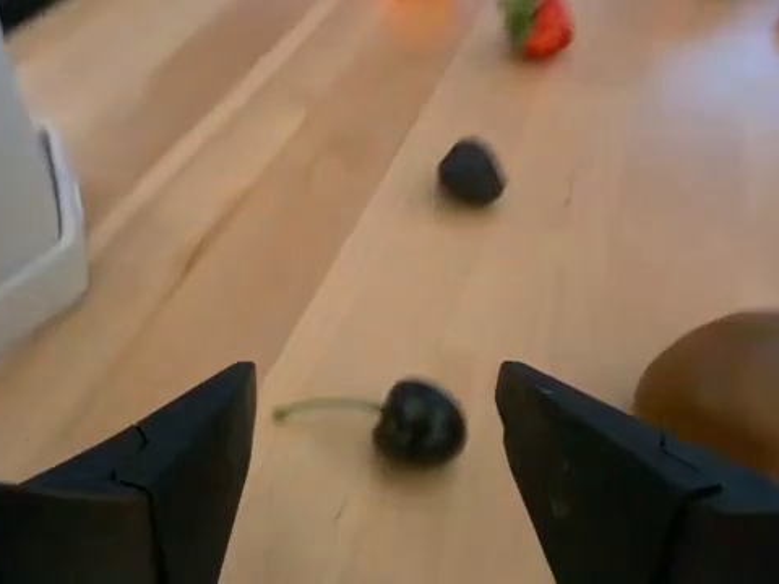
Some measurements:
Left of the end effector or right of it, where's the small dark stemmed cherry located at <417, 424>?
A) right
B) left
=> A
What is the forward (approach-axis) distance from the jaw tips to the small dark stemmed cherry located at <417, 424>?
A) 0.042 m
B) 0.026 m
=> B
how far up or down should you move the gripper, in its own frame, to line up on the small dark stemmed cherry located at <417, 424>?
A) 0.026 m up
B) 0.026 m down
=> B
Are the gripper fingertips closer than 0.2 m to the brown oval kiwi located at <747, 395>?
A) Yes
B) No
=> A
